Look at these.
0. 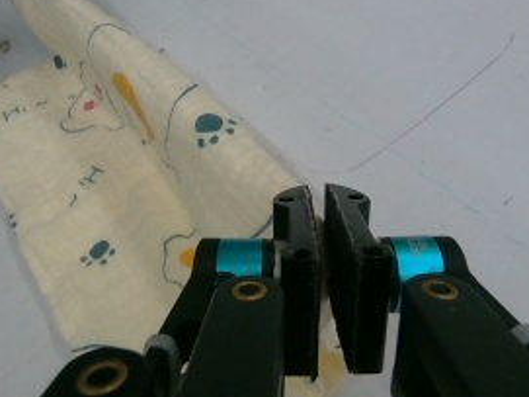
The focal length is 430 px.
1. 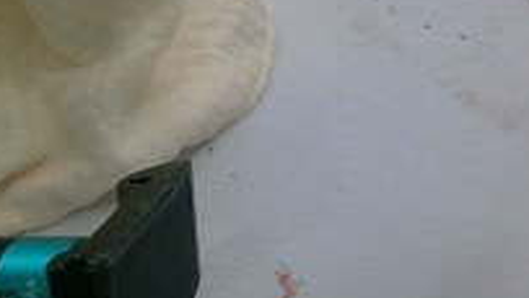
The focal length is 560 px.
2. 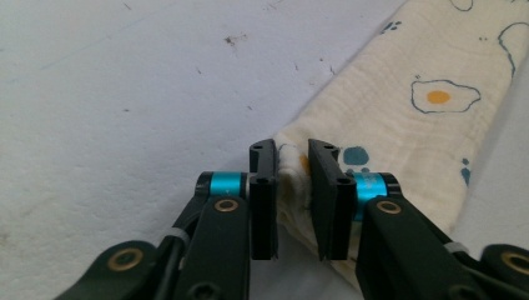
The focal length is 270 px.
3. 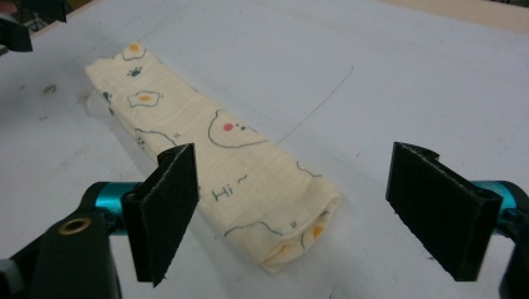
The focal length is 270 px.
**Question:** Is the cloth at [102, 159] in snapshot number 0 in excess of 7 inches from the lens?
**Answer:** yes

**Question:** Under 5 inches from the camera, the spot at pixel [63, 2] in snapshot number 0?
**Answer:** no

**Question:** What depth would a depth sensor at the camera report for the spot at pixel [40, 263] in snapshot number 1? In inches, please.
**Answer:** Roughly 3.2 inches from the viewpoint.

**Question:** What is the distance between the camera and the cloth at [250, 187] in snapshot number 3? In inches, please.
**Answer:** Its depth is about 7.1 inches.

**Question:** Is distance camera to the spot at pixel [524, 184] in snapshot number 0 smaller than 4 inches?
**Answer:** no

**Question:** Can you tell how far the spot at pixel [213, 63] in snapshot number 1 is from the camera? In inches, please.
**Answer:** The camera is 7.6 inches from the spot at pixel [213, 63] in snapshot number 1.

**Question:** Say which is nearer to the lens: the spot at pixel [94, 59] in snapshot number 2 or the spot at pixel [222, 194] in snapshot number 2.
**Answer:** Looks like the spot at pixel [222, 194] in snapshot number 2.

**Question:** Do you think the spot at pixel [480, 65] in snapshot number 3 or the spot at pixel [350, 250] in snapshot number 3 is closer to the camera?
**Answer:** The spot at pixel [350, 250] in snapshot number 3 is nearer the lens.

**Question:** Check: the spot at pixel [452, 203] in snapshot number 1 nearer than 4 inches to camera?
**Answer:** no

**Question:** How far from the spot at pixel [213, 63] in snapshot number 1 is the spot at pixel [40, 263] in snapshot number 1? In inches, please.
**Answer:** It comes to 4.8 inches.

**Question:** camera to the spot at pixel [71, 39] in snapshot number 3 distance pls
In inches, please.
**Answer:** I'd estimate 16.3 inches.

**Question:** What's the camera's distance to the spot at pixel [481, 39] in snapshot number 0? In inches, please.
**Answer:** Depth: 8.7 inches.

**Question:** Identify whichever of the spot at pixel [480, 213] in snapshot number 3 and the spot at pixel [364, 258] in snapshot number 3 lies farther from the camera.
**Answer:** It would be the spot at pixel [364, 258] in snapshot number 3.

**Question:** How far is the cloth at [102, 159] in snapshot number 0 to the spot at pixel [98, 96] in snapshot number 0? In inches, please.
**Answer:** About 1.8 inches.

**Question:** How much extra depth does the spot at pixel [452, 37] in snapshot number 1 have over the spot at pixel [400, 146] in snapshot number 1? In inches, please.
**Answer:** My estimate is 1.3 inches.

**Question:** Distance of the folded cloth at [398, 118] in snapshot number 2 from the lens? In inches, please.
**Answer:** 5.2 inches, roughly.

